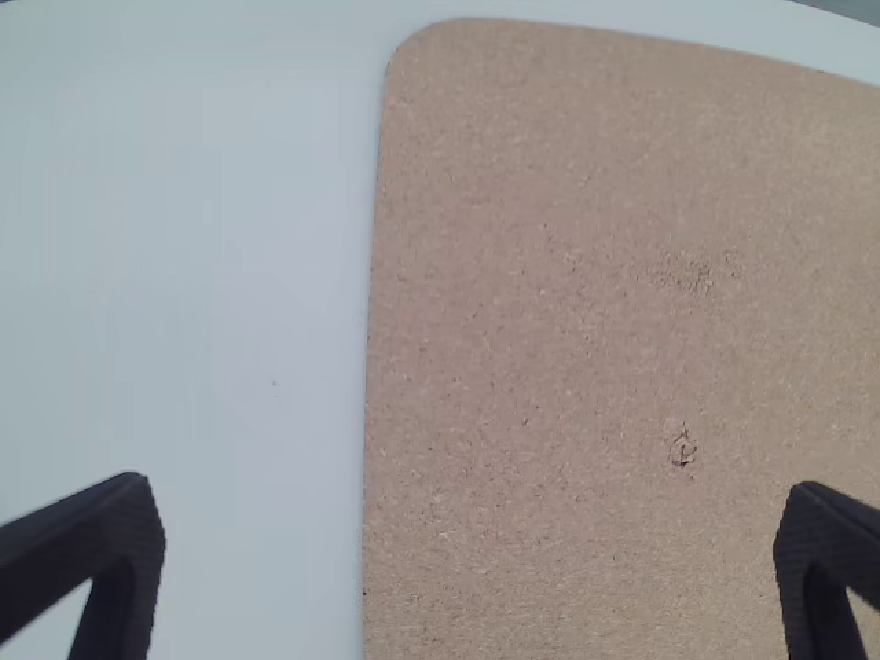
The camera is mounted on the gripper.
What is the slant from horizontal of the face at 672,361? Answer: Approximately 1 deg.
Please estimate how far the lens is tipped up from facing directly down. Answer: Approximately 14 deg.
